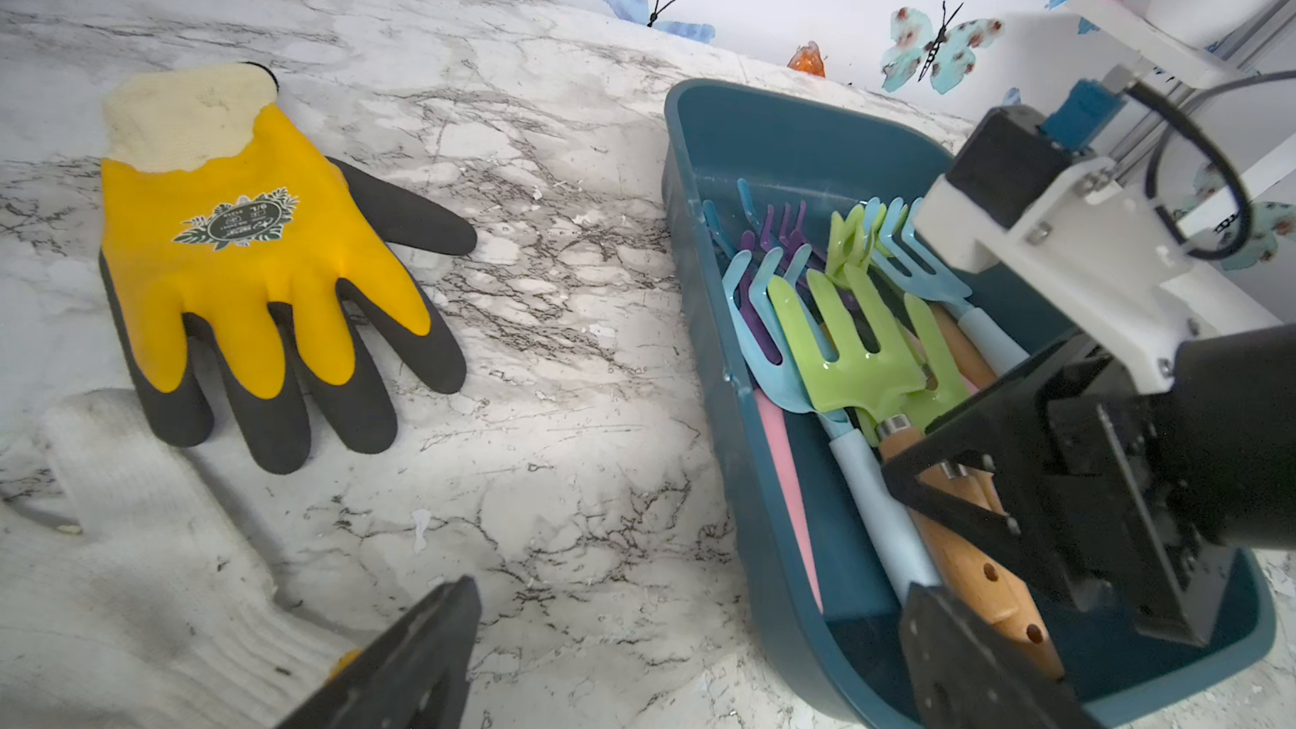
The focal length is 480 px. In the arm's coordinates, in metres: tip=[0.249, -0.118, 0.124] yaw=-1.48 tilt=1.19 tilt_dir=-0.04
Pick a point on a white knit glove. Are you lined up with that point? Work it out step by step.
White knit glove: at (133, 563)
Going straight down, the gripper lands at: (596, 678)
Error right in the image: about -0.152 m
Error up in the image: about 0.024 m
Image right, in the arm's axes = (cos(yaw), sin(yaw)) = (cos(-1.48), sin(-1.48)) = (0.091, -0.996)
Image up, in the arm's axes = (-sin(yaw), cos(yaw)) = (0.996, 0.091)
Move = error right * image right + error up * image up = -0.152 * (0.091, -0.996) + 0.024 * (0.996, 0.091) = (0.010, 0.154) m
New position = tip + move = (0.249, -0.118) + (0.010, 0.154) = (0.259, 0.036) m
Length of the move = sqrt(0.010^2 + 0.154^2) = 0.154 m
Lined up (within 0.02 m)? 0.154 >= 0.02, so no
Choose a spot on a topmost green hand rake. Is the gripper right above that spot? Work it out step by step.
Topmost green hand rake: at (855, 357)
Going straight down, the gripper lands at: (596, 678)
Error right in the image: about 0.122 m
Error up in the image: about 0.139 m
Image right, in the arm's axes = (cos(yaw), sin(yaw)) = (cos(-1.48), sin(-1.48)) = (0.091, -0.996)
Image up, in the arm's axes = (-sin(yaw), cos(yaw)) = (0.996, 0.091)
Move = error right * image right + error up * image up = 0.122 * (0.091, -0.996) + 0.139 * (0.996, 0.091) = (0.150, -0.109) m
New position = tip + move = (0.249, -0.118) + (0.150, -0.109) = (0.399, -0.227) m
Length of the move = sqrt(0.150^2 + (-0.109)^2) = 0.185 m
Lined up (within 0.02 m)? 0.185 >= 0.02, so no
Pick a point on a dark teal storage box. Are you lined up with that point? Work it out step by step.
Dark teal storage box: at (738, 96)
Going straight down, the gripper lands at: (596, 678)
Error right in the image: about 0.051 m
Error up in the image: about 0.311 m
Image right, in the arm's axes = (cos(yaw), sin(yaw)) = (cos(-1.48), sin(-1.48)) = (0.091, -0.996)
Image up, in the arm's axes = (-sin(yaw), cos(yaw)) = (0.996, 0.091)
Move = error right * image right + error up * image up = 0.051 * (0.091, -0.996) + 0.311 * (0.996, 0.091) = (0.314, -0.022) m
New position = tip + move = (0.249, -0.118) + (0.314, -0.022) = (0.563, -0.140) m
Length of the move = sqrt(0.314^2 + (-0.022)^2) = 0.315 m
Lined up (within 0.02 m)? 0.315 >= 0.02, so no
